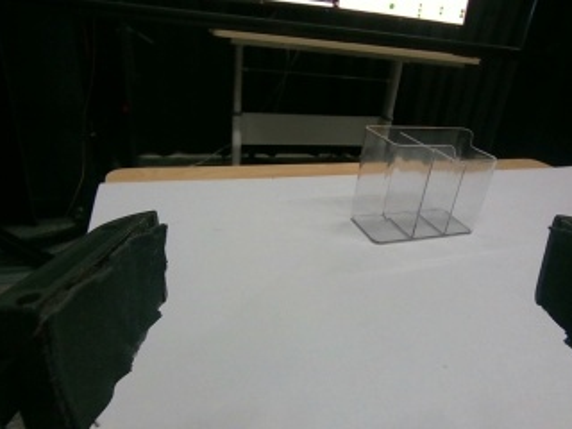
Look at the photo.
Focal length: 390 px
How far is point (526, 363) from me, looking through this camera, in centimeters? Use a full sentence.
The picture puts point (526, 363) at a depth of 25.0cm.
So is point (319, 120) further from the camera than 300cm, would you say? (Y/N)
N
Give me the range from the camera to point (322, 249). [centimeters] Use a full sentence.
From the viewpoint of this photo, point (322, 249) is 35.9cm away.
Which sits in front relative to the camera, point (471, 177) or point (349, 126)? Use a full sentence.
Of point (471, 177) and point (349, 126), nearest the camera position is point (471, 177).
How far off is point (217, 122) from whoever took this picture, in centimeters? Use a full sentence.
The distance between the camera and point (217, 122) comes out to 222.1cm.
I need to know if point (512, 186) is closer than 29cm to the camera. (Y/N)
N
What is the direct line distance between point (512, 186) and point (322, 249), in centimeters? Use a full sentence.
Going straight from point (512, 186) to point (322, 249) covers 36.7cm.
